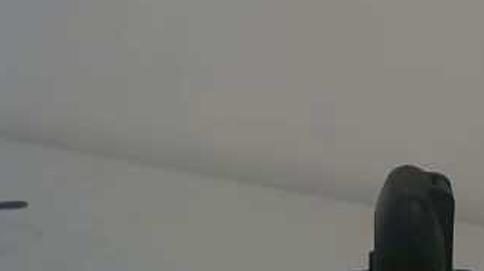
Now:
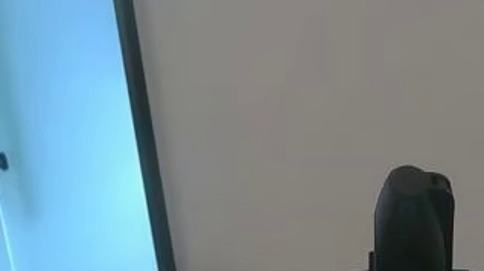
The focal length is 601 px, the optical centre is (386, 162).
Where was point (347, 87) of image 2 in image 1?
out of view
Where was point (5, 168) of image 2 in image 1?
out of view
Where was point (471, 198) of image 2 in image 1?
[263, 25]
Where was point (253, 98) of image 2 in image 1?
out of view
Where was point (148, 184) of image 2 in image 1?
out of view
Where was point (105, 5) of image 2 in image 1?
out of view
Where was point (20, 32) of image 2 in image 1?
out of view
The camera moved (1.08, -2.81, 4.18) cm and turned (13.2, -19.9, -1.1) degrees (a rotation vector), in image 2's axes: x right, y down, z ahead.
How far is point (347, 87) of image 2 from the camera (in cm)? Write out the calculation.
Match in image 1: out of view, so can't triangulate
Estimated depth ~ 58.6 cm
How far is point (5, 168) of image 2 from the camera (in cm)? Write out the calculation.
Match in image 1: out of view, so can't triangulate
Estimated depth ~ 124.5 cm
